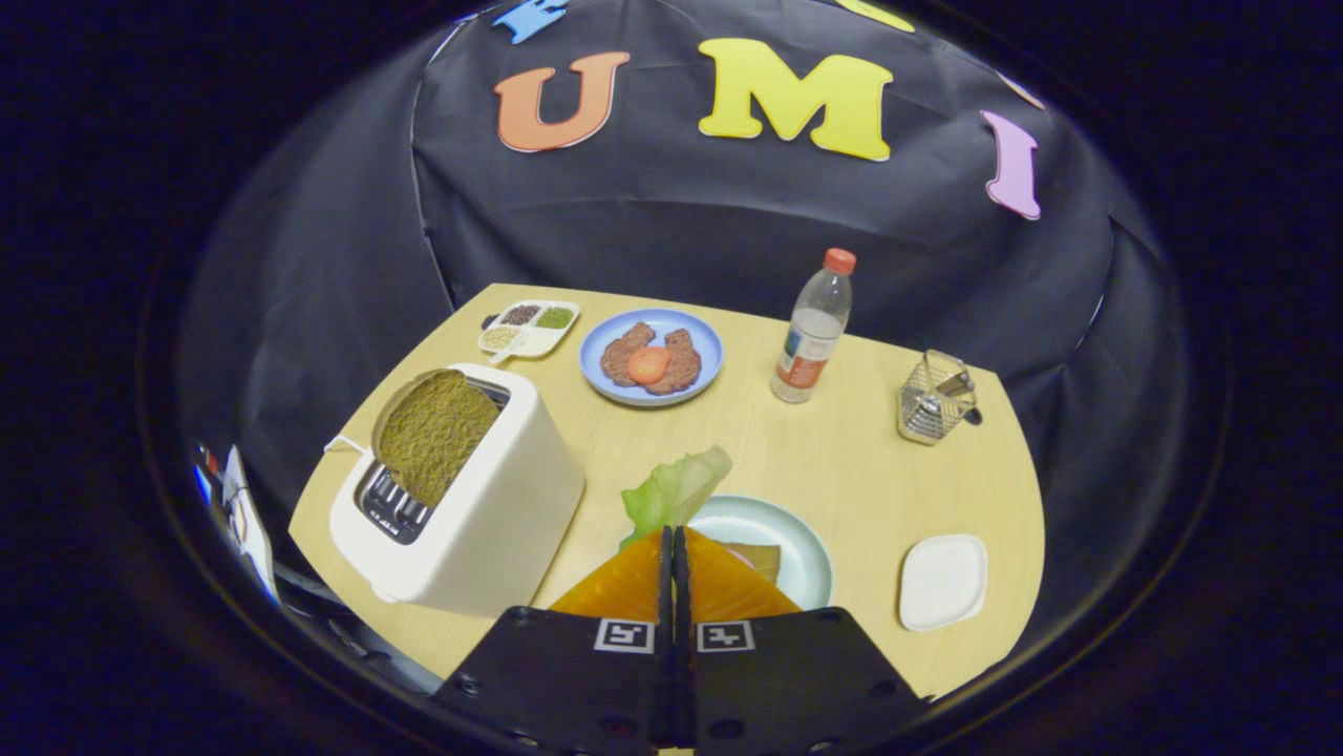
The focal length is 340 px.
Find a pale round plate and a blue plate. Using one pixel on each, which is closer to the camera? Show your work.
Pale round plate: at (739, 518), depth ≈ 30.0 cm
Blue plate: at (664, 321), depth ≈ 52.5 cm
Comparison: 30.0 < 52.5
Closer: pale round plate
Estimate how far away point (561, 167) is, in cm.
50.8
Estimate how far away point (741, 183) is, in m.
0.50
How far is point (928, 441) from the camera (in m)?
0.37
